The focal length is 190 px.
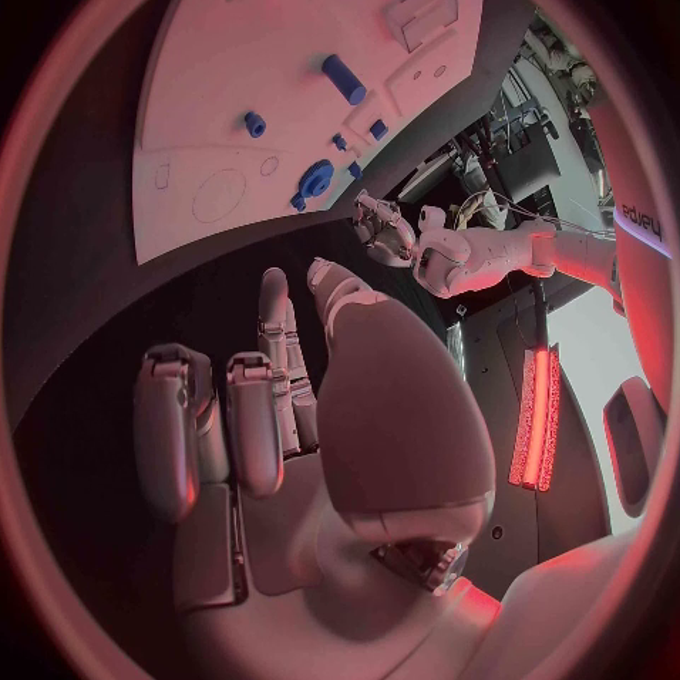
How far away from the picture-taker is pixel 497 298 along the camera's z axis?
2.360 m

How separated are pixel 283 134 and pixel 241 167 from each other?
5.1 centimetres

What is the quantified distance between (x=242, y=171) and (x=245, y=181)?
1.5 cm

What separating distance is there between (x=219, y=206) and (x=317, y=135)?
13.5cm

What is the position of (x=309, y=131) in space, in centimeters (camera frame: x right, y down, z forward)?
(-3.3, -18.7, 16.6)

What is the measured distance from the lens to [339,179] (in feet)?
1.072

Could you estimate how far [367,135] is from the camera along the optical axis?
0.227 m

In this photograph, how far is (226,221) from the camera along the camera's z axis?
7.97 inches

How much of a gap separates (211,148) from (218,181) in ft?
0.126

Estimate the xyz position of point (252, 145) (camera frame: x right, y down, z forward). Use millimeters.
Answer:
(-81, -147, 134)

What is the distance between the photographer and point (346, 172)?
317mm

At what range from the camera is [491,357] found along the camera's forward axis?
1.861 meters

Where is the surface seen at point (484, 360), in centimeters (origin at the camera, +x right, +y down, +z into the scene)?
(172.7, 19.6, 192.3)

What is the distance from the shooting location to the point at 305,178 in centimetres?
23.9

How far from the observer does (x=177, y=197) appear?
0.115 metres

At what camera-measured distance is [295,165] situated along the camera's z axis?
20.8cm
